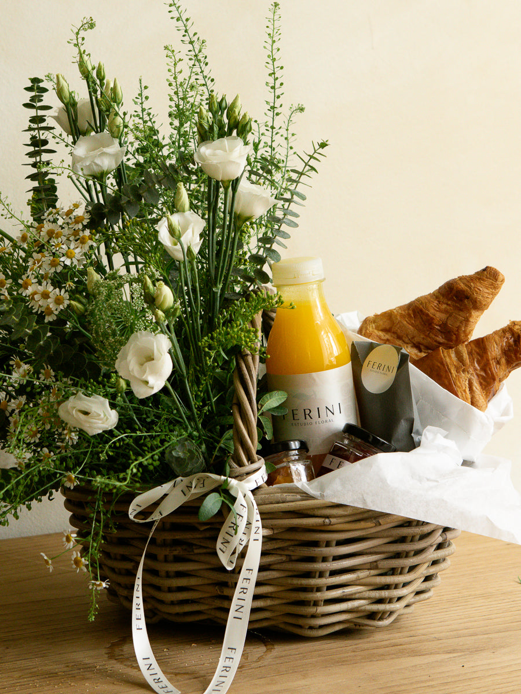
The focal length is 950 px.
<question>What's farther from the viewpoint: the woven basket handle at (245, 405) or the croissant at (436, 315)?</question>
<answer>the croissant</answer>
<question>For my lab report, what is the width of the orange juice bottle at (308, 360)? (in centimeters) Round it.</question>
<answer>~7 centimeters</answer>
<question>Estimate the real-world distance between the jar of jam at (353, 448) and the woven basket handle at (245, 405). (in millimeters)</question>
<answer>~131 millimeters</answer>
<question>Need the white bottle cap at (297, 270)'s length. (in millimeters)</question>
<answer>~45 millimeters</answer>
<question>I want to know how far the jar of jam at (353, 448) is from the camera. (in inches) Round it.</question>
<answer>~32 inches</answer>
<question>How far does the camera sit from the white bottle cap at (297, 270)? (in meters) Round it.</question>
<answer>~0.83 meters</answer>
